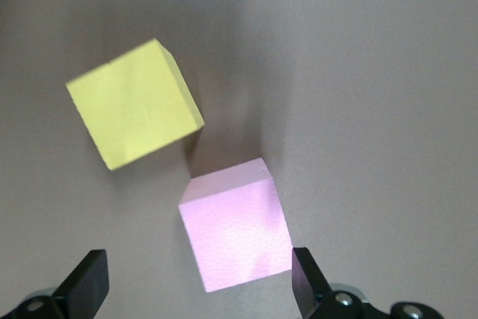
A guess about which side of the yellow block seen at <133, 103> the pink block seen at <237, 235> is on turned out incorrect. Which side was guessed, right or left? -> left
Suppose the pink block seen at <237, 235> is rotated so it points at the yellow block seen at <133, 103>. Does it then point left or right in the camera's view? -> left
